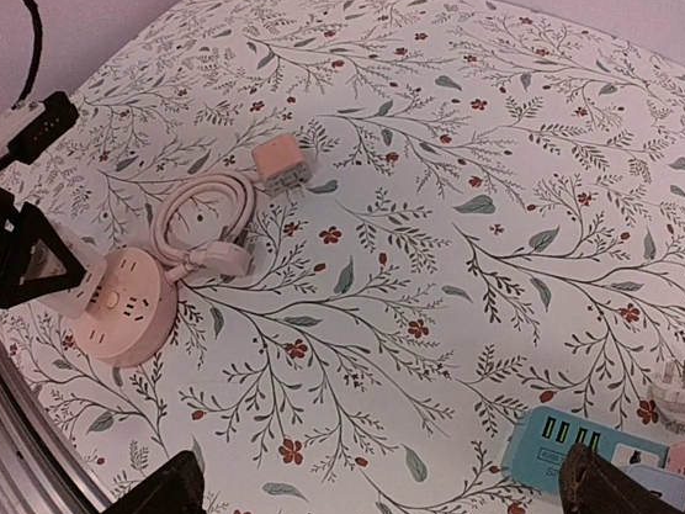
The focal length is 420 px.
**Question:** Someone wants to drag the blue USB charger block located at x=545, y=435 to the pink socket cube located at x=282, y=168. Do they drag it right or left in the picture?
**Answer:** left

**Question:** Take the blue USB charger block located at x=545, y=435 as the reference point: in the frame, is the pink socket cube located at x=282, y=168 up or down from it?
**Answer:** up

**Question:** Is the width of the pink socket cube located at x=282, y=168 small enough for fingers that open to 8 cm? (Y/N)
**Answer:** Y

**Question:** To get the blue USB charger block located at x=545, y=435 over to the pink socket cube located at x=282, y=168, would it have to move closer to the camera or farther from the camera?
**Answer:** farther

